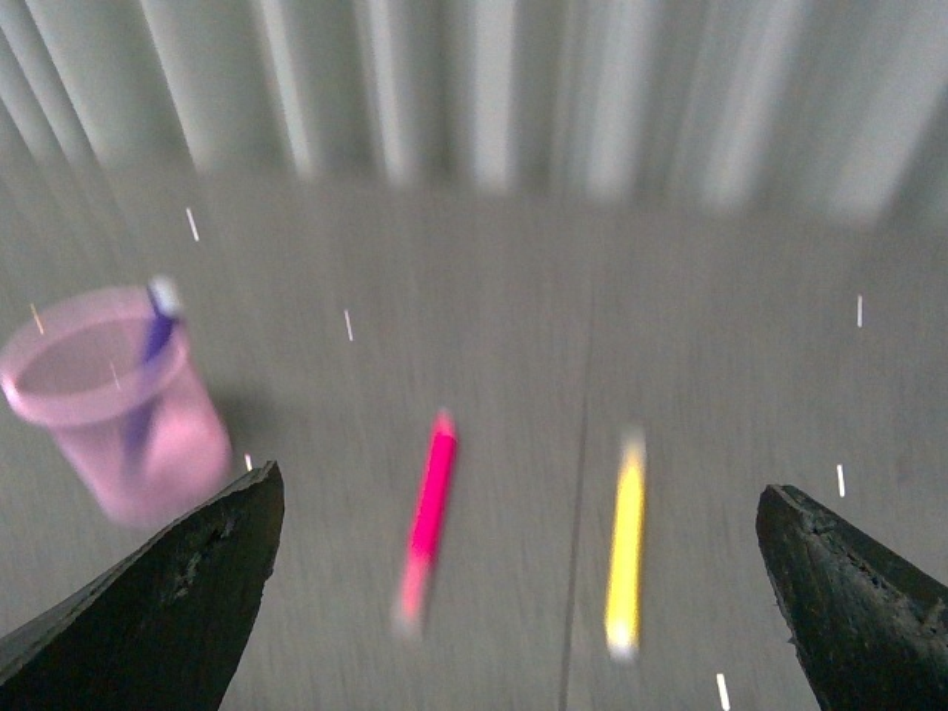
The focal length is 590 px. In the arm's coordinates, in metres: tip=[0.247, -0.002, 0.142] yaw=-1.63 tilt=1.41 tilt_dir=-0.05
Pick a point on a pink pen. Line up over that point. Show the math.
Pink pen: pixel (433, 496)
Spot straight below the gripper: below the image
Offset right in the image ≈ -0.036 m
Offset up in the image ≈ 0.146 m
Image right, in the arm's axes = (cos(yaw), sin(yaw)) = (cos(-1.63), sin(-1.63)) = (-0.059, -0.998)
Image up, in the arm's axes = (-sin(yaw), cos(yaw)) = (0.998, -0.059)
Move = offset right × image right + offset up × image up = -0.036 × (-0.059, -0.998) + 0.146 × (0.998, -0.059) = (0.148, 0.027) m
Goal = tip + move = (0.247, -0.002) + (0.148, 0.027) = (0.395, 0.025) m
Distance to move = √(0.148² + 0.027²) = 0.150 m
Lined up to begin with (within 0.02 m)? 0.150 ≥ 0.02, so no
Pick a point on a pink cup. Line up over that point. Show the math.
Pink cup: pixel (74, 378)
Spot straight below the gripper: below the image
Offset right in the image ≈ -0.232 m
Offset up in the image ≈ 0.178 m
Image right, in the arm's axes = (cos(yaw), sin(yaw)) = (cos(-1.63), sin(-1.63)) = (-0.059, -0.998)
Image up, in the arm's axes = (-sin(yaw), cos(yaw)) = (0.998, -0.059)
Move = offset right × image right + offset up × image up = -0.232 × (-0.059, -0.998) + 0.178 × (0.998, -0.059) = (0.191, 0.221) m
Goal = tip + move = (0.247, -0.002) + (0.191, 0.221) = (0.438, 0.219) m
Distance to move = √(0.191² + 0.221²) = 0.292 m
Lined up to begin with (within 0.02 m)? 0.292 ≥ 0.02, so no
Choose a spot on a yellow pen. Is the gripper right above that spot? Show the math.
Yellow pen: pixel (624, 630)
Spot straight below the gripper: below the image
Offset right in the image ≈ 0.060 m
Offset up in the image ≈ 0.073 m
Image right, in the arm's axes = (cos(yaw), sin(yaw)) = (cos(-1.63), sin(-1.63)) = (-0.059, -0.998)
Image up, in the arm's axes = (-sin(yaw), cos(yaw)) = (0.998, -0.059)
Move = offset right × image right + offset up × image up = 0.060 × (-0.059, -0.998) + 0.073 × (0.998, -0.059) = (0.069, -0.064) m
Goal = tip + move = (0.247, -0.002) + (0.069, -0.064) = (0.316, -0.066) m
Distance to move = √(0.069² + (-0.064)²) = 0.094 m
Lined up (within 0.02 m)? 0.094 ≥ 0.02, so no
